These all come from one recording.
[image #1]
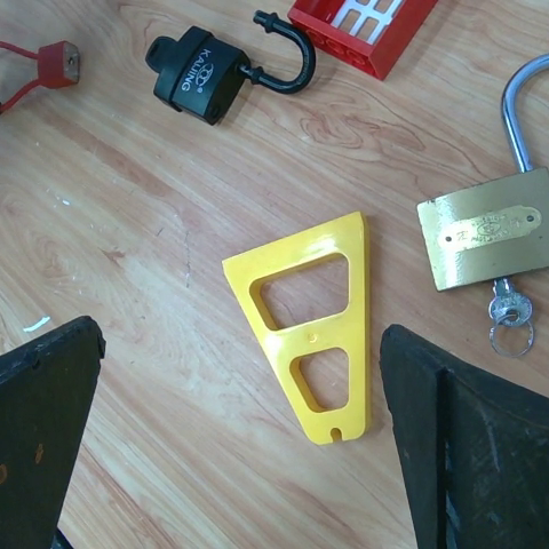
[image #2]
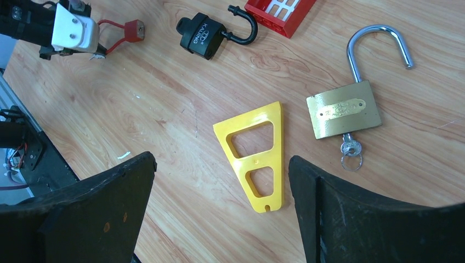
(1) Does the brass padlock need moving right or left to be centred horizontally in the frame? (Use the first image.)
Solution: Left
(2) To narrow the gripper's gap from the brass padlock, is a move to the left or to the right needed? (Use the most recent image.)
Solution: Right
